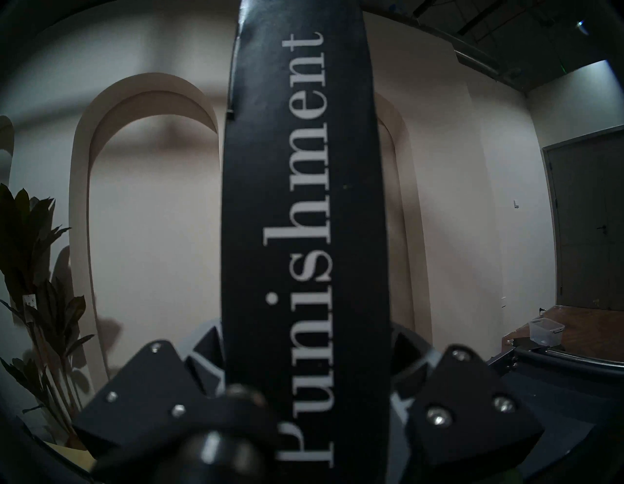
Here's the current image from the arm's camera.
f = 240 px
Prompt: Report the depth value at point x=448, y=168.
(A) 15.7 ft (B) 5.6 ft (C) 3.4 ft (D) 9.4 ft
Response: B

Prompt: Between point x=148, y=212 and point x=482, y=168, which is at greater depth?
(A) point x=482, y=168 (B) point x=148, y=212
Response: A

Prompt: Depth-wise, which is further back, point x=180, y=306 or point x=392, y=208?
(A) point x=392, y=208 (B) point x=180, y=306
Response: A

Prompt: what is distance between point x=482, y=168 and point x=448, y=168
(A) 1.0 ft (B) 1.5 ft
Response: B

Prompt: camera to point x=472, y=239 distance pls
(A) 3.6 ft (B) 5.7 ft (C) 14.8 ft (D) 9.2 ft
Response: B

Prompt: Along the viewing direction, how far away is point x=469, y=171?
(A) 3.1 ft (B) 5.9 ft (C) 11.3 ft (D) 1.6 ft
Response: B

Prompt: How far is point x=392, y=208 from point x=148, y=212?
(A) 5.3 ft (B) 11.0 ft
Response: A

